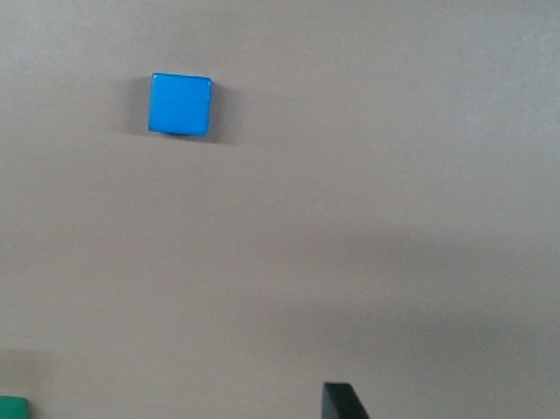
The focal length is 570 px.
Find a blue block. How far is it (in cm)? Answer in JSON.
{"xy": [181, 98], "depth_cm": 48.1}
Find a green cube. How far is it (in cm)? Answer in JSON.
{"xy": [8, 410], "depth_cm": 55.8}
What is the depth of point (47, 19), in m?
0.52
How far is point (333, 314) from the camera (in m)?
0.56
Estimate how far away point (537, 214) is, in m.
0.53
